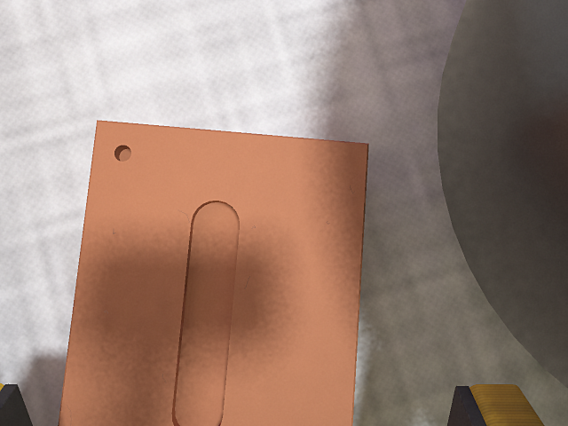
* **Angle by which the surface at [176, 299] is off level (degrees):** 0°
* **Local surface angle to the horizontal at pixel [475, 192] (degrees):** 79°
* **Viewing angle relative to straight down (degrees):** 7°
